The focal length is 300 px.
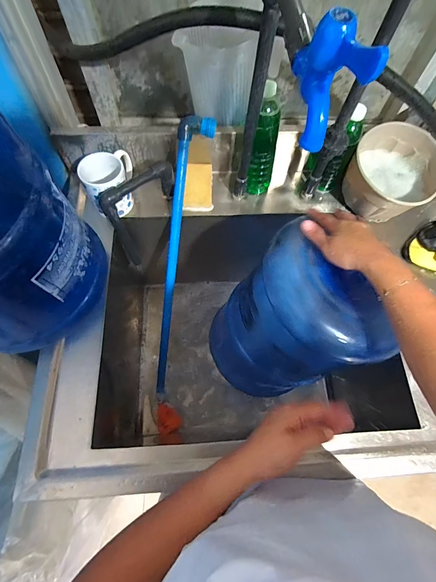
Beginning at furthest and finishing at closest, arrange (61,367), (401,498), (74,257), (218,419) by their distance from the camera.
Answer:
(401,498) → (218,419) → (61,367) → (74,257)

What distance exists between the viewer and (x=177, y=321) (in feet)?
2.826

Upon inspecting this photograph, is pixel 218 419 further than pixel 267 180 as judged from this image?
Yes

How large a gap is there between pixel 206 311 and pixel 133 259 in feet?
0.918

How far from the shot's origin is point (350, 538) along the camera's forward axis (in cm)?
22.1

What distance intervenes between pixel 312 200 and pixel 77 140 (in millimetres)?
493

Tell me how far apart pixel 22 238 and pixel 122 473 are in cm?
34.7

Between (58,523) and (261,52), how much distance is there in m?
0.818

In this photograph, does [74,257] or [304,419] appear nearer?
[304,419]

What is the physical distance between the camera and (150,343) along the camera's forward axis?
32.74 inches

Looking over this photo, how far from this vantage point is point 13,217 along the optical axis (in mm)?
303

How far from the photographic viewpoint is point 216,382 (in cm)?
81.7

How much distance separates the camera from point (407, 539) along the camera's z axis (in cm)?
21.9

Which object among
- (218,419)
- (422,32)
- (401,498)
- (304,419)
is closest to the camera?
(304,419)

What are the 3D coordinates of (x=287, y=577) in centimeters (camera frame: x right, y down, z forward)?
(3.9, 16.2, 16.8)

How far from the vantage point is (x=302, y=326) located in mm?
414

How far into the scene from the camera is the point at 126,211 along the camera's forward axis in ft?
1.970

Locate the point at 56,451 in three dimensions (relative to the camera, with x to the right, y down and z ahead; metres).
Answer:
(-0.238, 0.238, 0.439)

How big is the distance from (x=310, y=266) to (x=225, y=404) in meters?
0.520

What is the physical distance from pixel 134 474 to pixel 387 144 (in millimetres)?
754

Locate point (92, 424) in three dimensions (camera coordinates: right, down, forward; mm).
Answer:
(-195, 207, 459)

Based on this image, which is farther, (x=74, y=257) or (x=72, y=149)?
(x=72, y=149)

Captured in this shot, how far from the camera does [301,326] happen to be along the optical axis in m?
0.417
